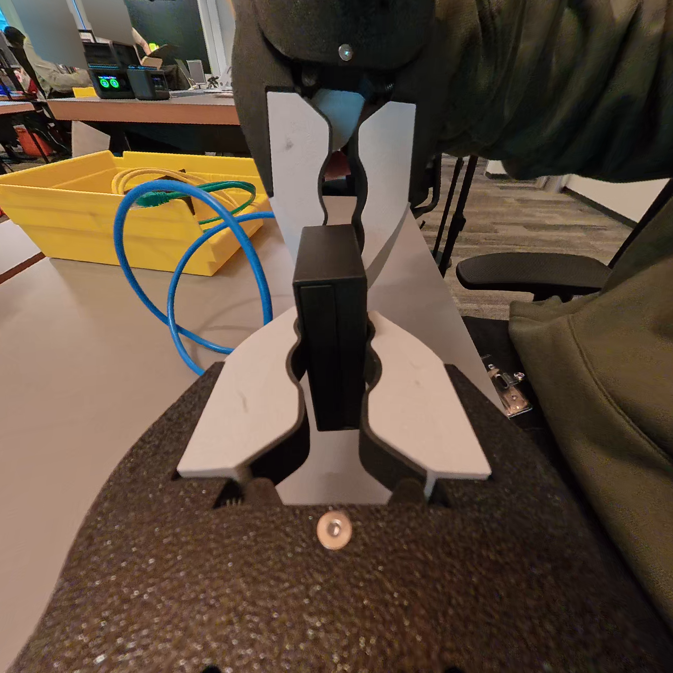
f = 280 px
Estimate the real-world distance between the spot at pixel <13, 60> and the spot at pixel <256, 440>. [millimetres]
Roughly 4631 mm
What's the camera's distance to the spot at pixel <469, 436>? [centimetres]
Roughly 7.0 cm
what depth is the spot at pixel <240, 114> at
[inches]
Roughly 4.7 in
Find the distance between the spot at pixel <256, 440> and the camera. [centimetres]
Roughly 6.8 cm
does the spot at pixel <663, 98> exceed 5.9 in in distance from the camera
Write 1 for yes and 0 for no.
1
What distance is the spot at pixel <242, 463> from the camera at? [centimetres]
Roughly 6.3 cm
